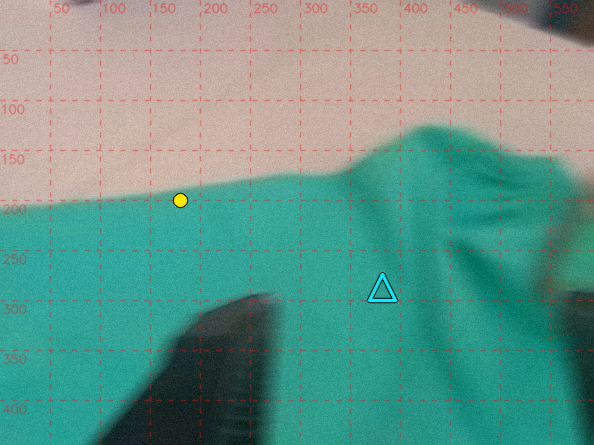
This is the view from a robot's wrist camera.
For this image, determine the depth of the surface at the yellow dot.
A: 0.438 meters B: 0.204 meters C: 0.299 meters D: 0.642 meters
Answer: C: 0.299 meters
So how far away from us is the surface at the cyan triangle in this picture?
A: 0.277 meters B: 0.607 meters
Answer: A: 0.277 meters
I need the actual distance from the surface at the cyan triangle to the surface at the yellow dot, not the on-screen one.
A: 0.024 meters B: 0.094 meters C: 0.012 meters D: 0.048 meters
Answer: B: 0.094 meters
